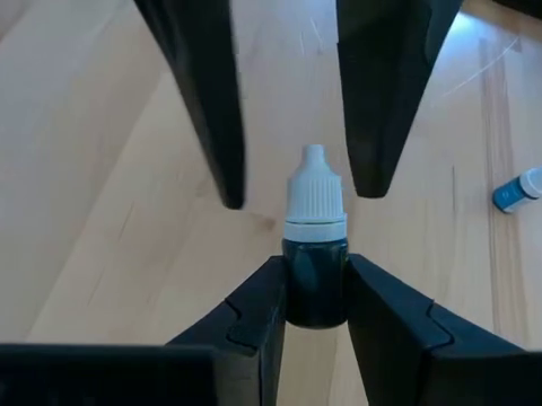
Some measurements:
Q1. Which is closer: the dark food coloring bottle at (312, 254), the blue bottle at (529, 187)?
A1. the dark food coloring bottle

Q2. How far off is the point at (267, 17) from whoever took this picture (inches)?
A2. about 10.9 inches

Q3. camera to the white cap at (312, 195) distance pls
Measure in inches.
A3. about 3.9 inches

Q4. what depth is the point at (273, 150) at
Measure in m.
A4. about 0.228 metres

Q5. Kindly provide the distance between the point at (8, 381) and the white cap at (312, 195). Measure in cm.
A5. about 7.5 centimetres

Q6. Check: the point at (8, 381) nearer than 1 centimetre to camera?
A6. no

